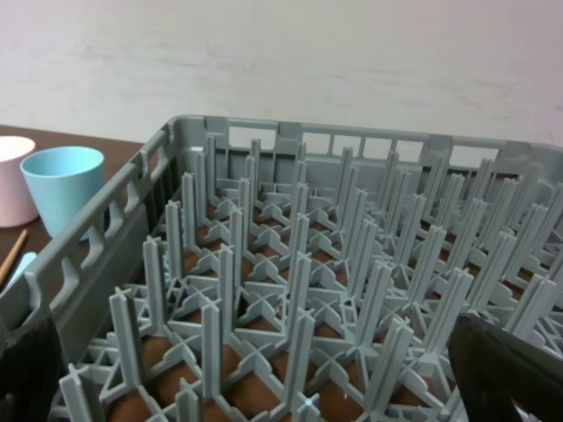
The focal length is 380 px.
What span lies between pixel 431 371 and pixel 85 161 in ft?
1.238

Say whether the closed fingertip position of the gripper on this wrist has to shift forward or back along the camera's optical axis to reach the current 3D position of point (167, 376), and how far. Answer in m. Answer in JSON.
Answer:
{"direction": "forward", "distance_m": 0.169}

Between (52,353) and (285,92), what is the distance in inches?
21.12

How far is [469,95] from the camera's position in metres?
0.542

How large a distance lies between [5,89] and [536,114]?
33.51 inches

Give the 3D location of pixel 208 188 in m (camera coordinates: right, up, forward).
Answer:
(-0.092, 0.028, 0.468)

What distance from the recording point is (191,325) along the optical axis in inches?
11.59

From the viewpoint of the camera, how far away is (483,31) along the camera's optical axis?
503mm

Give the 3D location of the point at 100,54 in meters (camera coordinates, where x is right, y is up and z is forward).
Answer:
(-0.289, 0.250, 0.585)

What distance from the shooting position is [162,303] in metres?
0.289

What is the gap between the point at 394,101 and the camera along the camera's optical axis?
1.831 feet

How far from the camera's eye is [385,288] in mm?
265

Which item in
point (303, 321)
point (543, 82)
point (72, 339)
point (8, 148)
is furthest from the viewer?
point (543, 82)

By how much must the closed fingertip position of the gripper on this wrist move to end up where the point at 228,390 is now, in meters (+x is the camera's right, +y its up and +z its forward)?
(-0.031, -0.090, 0.165)

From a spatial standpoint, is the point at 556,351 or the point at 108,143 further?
the point at 108,143

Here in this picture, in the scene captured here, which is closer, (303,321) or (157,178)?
(303,321)

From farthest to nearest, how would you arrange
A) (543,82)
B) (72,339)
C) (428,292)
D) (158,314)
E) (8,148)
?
(543,82), (8,148), (428,292), (158,314), (72,339)

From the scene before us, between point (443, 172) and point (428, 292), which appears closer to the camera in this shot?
point (428, 292)

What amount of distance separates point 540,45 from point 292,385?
20.62 inches

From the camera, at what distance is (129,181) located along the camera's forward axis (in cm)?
33.2

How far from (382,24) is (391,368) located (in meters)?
0.447

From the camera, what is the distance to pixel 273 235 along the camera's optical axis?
40.6 cm

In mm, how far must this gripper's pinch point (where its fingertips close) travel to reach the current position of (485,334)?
51

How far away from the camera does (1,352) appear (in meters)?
0.071

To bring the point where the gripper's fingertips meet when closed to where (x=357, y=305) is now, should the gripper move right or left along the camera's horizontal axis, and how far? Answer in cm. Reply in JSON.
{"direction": "right", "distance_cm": 7.2}

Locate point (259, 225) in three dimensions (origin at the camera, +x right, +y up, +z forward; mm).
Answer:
(-25, -16, 419)

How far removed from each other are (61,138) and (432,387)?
65.7cm
